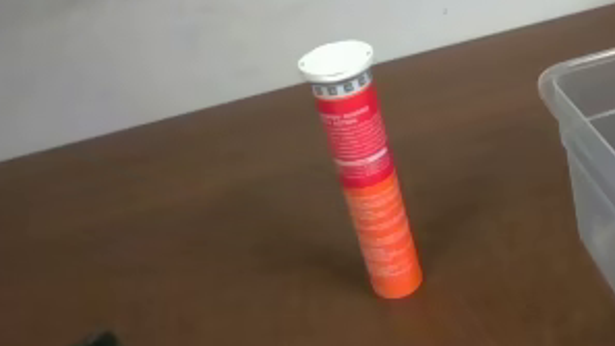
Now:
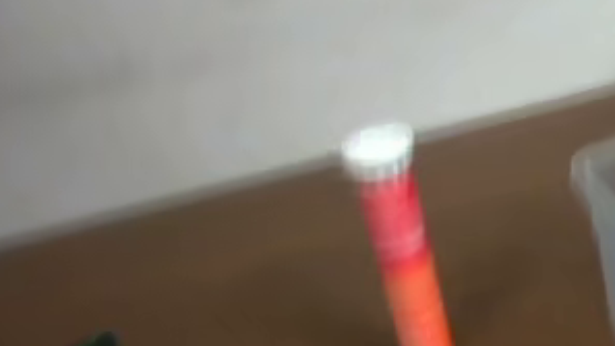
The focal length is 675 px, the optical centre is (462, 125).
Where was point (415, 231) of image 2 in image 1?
[378, 149]
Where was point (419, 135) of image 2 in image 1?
[382, 56]
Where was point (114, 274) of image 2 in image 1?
[76, 203]
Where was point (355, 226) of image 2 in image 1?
[322, 152]
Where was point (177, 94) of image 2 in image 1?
[134, 18]
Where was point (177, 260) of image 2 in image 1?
[140, 187]
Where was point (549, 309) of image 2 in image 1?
[517, 229]
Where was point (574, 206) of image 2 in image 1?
[544, 128]
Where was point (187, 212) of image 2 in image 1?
[150, 140]
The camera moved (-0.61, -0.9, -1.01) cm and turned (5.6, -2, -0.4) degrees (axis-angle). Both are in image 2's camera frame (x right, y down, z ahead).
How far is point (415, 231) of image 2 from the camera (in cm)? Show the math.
Match in image 1: (378, 149)
Lens distortion: small
Without the rotation = (378, 149) rotated by (-5.6, 2, 0.4) degrees = (401, 215)
Disparity in y = 215 - 231 = -16 px
Pixels from centre = 215 - 125 = 90 px
Depth = (focal length * move down - pixels from centre * move ahead) / disparity = (675 * (-0.9) - 90 * (-1.01)) / (-16) = (-607.5 - (-90.9)) / (-16) = -516.6 / (-16) = 32.3 cm
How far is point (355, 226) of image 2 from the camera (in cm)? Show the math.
Match in image 1: (322, 152)
Lens distortion: small
Without the rotation = (322, 152) rotated by (-5.6, 2, 0.4) degrees = (345, 217)
Disparity in x = 345 - 355 = -10 px
Pixels from centre = 345 - 462 = -117 px
Depth = (focal length * move right - pixels from centre * move ahead) / disparity = (675 * (-0.61) - (-117) * (-1.01)) / (-10) = (-411.75 - 118.17) / (-10) = -529.92 / (-10) = 53.0 cm
